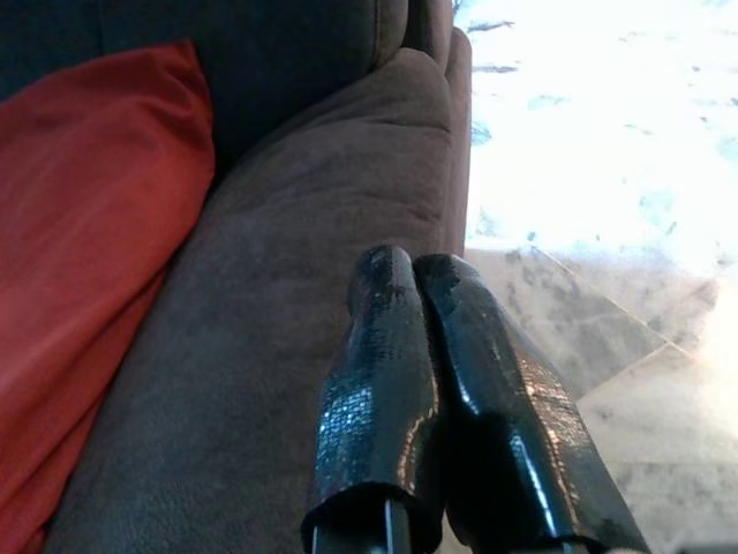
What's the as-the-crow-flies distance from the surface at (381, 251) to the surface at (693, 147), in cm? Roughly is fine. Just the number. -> 121
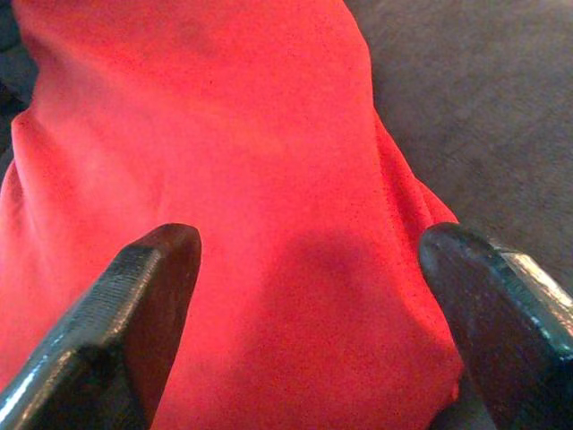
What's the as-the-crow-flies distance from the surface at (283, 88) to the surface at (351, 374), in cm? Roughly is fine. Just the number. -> 18
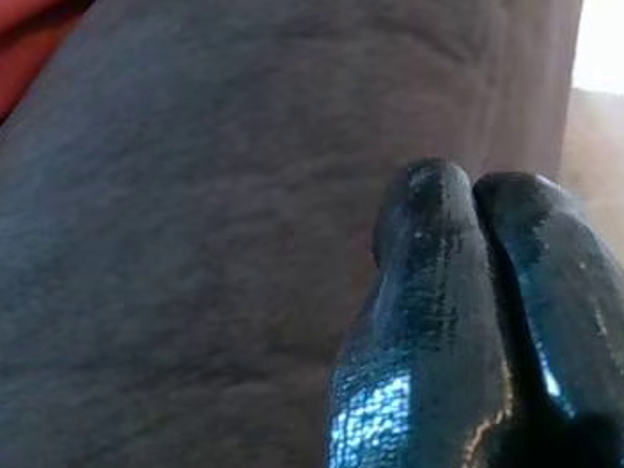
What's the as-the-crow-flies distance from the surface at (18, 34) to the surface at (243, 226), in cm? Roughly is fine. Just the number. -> 22
